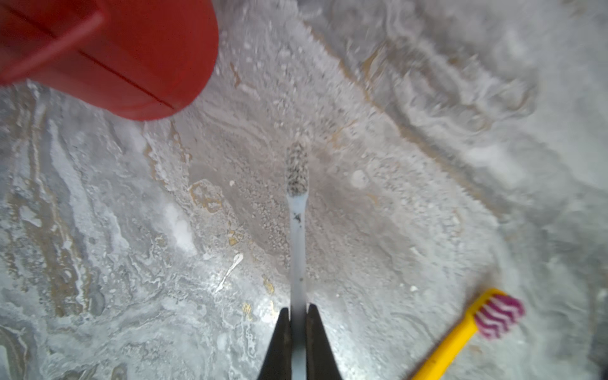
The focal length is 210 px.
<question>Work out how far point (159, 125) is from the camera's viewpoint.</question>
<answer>The camera is 12.8 centimeters from point (159, 125).</answer>
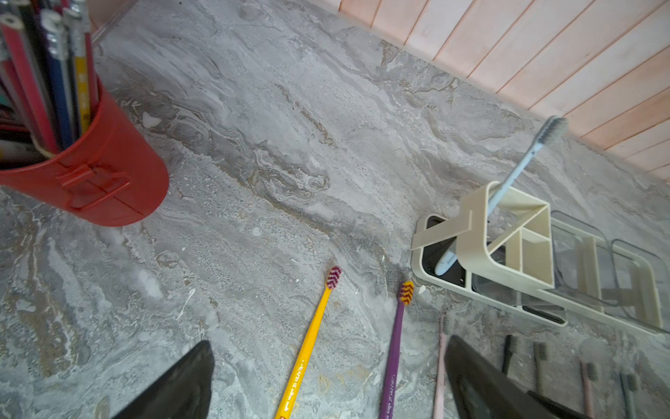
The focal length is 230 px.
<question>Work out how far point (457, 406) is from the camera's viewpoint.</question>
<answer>The camera is 8.6 centimeters from point (457, 406).</answer>
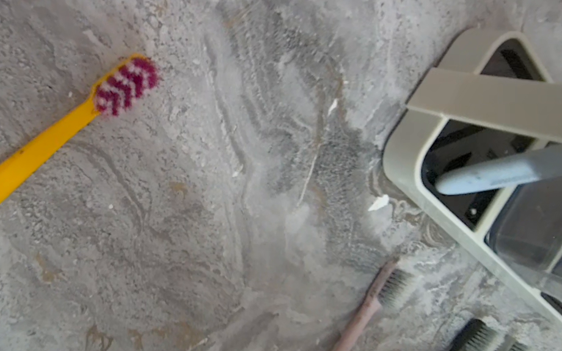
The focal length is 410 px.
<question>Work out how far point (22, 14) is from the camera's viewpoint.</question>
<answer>The camera is 11.5 centimeters from point (22, 14).</answer>
